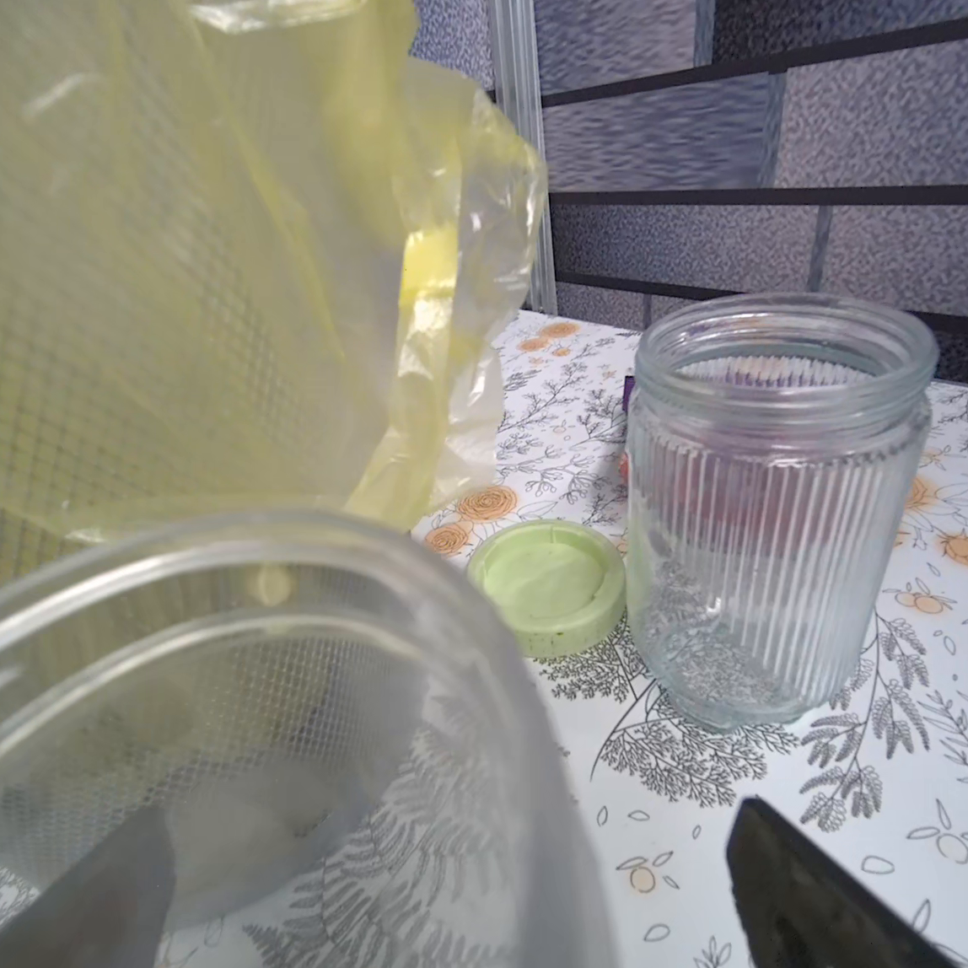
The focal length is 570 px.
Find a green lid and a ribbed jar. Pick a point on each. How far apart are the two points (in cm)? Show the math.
Green lid: pixel (549, 595), depth ≈ 28.0 cm
Ribbed jar: pixel (772, 525), depth ≈ 15.9 cm
Offset in the image plane ≈ 5.4 cm
Depth offset = 28.0 - 15.9 = 12.1 cm
Distance = sqrt(offset in the image plane^2 + depth offset^2) = sqrt(5.4^2 + 12.1^2) = 13.3 cm
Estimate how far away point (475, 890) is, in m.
0.188
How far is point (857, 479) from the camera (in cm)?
14.9
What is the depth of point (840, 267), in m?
0.479
